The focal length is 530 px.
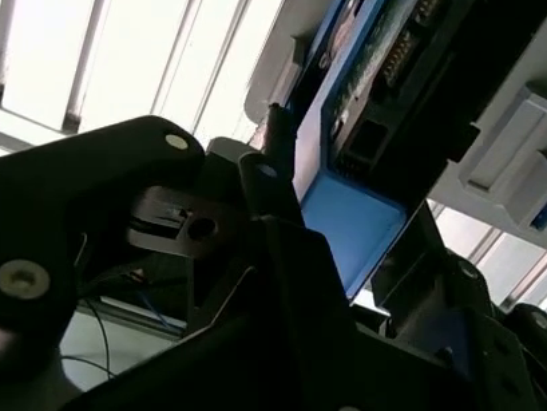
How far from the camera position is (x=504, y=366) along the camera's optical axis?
0.086m

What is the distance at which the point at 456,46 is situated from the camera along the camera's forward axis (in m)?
0.098

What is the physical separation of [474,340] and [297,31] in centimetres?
18.3

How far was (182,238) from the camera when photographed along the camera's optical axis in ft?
0.349

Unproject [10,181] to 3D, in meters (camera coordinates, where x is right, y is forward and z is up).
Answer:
(-0.039, 0.080, 0.004)

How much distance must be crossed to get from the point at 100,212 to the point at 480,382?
0.067 m

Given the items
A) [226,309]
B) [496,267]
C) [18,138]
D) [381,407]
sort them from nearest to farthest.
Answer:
[381,407] < [226,309] < [18,138] < [496,267]

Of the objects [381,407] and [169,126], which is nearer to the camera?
[381,407]

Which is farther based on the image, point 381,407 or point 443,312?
point 443,312

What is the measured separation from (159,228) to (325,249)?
0.035 m

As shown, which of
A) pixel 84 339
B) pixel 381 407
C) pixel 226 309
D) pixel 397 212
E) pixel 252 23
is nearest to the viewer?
pixel 381 407

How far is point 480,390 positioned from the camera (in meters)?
0.079

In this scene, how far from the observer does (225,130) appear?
0.272 m

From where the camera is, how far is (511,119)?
0.808 ft

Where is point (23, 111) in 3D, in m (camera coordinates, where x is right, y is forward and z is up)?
(-0.126, 0.273, 0.047)

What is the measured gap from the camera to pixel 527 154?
25.7 centimetres

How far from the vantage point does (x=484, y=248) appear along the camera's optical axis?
302 mm

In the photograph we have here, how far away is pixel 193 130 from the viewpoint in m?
0.274

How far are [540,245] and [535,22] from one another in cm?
22.7

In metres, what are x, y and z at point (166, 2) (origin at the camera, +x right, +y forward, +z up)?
(-0.048, 0.241, 0.092)

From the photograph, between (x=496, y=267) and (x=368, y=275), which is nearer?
(x=368, y=275)

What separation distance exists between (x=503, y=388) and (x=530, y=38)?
0.063 m

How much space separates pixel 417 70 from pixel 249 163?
0.130ft
